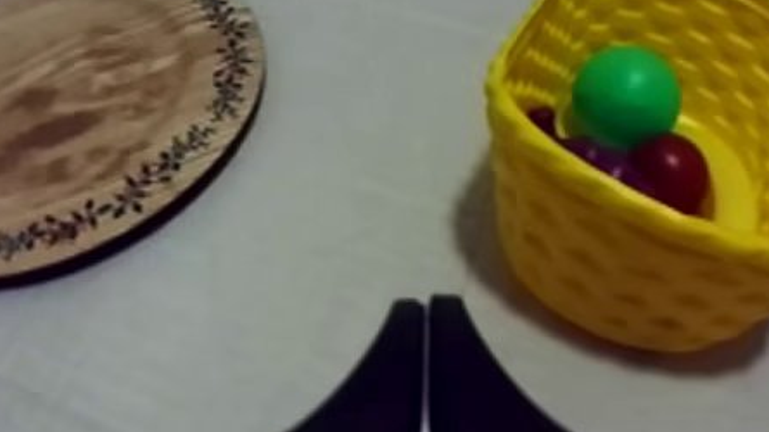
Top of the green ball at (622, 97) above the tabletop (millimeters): 65
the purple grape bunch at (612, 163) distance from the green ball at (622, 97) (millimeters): 44
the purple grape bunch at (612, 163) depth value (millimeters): 328
